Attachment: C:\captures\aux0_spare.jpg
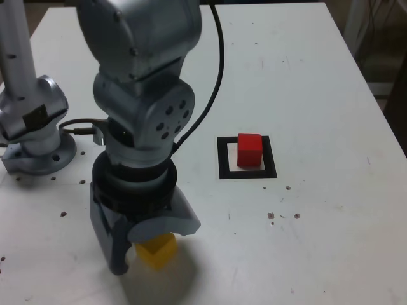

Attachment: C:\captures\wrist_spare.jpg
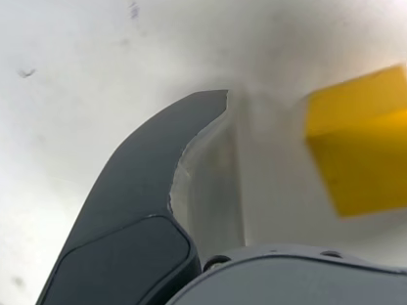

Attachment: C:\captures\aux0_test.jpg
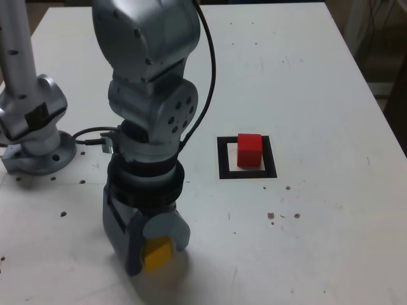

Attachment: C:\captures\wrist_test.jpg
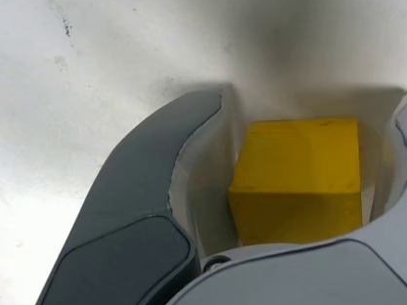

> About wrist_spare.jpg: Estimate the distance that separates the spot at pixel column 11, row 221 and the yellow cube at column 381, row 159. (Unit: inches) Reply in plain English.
Estimated: 10.1 inches.
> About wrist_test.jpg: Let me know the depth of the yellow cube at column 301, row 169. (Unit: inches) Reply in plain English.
It's 4.7 inches away.
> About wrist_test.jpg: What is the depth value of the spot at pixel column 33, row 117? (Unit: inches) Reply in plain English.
Roughly 7.3 inches.
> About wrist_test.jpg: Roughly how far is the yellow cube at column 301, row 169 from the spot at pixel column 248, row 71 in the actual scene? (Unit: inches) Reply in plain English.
Looks like 1.6 inches.
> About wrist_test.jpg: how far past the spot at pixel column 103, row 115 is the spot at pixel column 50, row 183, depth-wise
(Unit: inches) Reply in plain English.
by 1.7 inches
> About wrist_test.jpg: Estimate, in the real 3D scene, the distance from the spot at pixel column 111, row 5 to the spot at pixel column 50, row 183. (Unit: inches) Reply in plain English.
Just about 4.6 inches.
